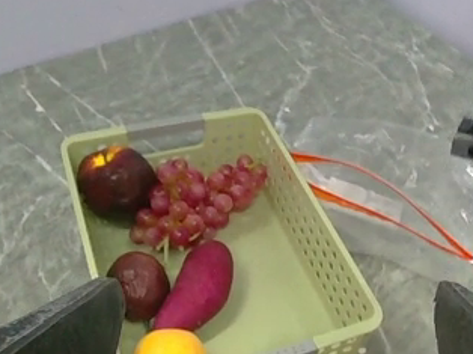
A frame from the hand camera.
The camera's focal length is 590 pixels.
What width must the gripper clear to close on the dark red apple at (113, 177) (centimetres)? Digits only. 7.2
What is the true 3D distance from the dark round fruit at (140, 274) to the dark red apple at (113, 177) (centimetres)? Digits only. 10.1
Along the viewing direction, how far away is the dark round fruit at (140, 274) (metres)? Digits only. 0.512
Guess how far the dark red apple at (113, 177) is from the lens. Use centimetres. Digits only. 54.8
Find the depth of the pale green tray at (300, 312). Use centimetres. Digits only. 56.4
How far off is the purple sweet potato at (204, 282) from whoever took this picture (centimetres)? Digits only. 52.4
